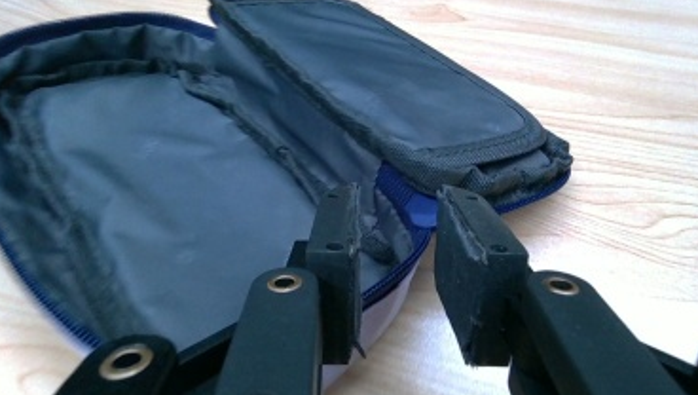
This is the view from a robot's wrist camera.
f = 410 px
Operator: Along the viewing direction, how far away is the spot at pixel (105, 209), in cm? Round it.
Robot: Around 19 cm
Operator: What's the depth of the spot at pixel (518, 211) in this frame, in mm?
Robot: Around 175 mm
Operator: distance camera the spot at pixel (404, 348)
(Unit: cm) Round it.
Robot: Around 14 cm
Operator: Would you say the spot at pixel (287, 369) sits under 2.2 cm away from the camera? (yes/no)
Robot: No
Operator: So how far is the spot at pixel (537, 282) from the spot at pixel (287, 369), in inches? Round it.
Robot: Around 2 in
